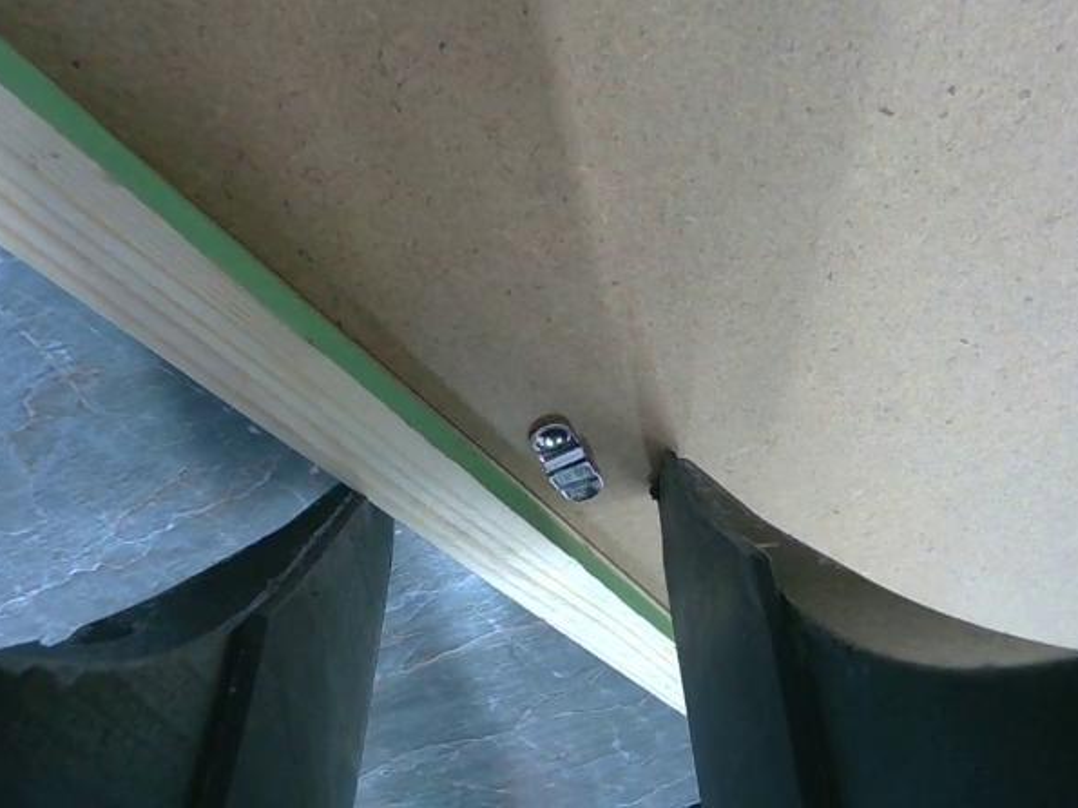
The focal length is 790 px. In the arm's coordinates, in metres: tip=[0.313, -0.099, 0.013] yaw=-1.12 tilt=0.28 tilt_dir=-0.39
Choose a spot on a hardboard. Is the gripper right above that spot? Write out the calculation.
Hardboard: at (816, 209)
Spot straight below the gripper: (522, 453)
Offset right in the picture ~ 0.049 m
Offset up in the picture ~ 0.048 m
Picture right, in the arm's axes = (cos(yaw), sin(yaw)) = (cos(-1.12), sin(-1.12)) = (0.436, -0.900)
Picture up, in the arm's axes = (-sin(yaw), cos(yaw)) = (0.900, 0.436)
Move = offset right * picture right + offset up * picture up = 0.049 * (0.436, -0.900) + 0.048 * (0.900, 0.436) = (0.065, -0.023) m
Target = tip + move = (0.313, -0.099) + (0.065, -0.023) = (0.378, -0.122) m
Distance to move = sqrt(0.065**2 + (-0.023)**2) = 0.069 m
Lined up (within 0.02 m)? 0.069 >= 0.02, so no
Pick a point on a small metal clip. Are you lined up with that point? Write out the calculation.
Small metal clip: at (560, 450)
Spot straight below the gripper: (522, 453)
Offset right in the picture ~ 0.008 m
Offset up in the picture ~ 0.000 m
Picture right, in the arm's axes = (cos(yaw), sin(yaw)) = (cos(-1.12), sin(-1.12)) = (0.436, -0.900)
Picture up, in the arm's axes = (-sin(yaw), cos(yaw)) = (0.900, 0.436)
Move = offset right * picture right + offset up * picture up = 0.008 * (0.436, -0.900) + 0.000 * (0.900, 0.436) = (0.003, -0.007) m
Target = tip + move = (0.313, -0.099) + (0.003, -0.007) = (0.316, -0.106) m
Distance to move = sqrt(0.003**2 + (-0.007)**2) = 0.008 m
Lined up (within 0.02 m)? 0.008 < 0.02, so yes
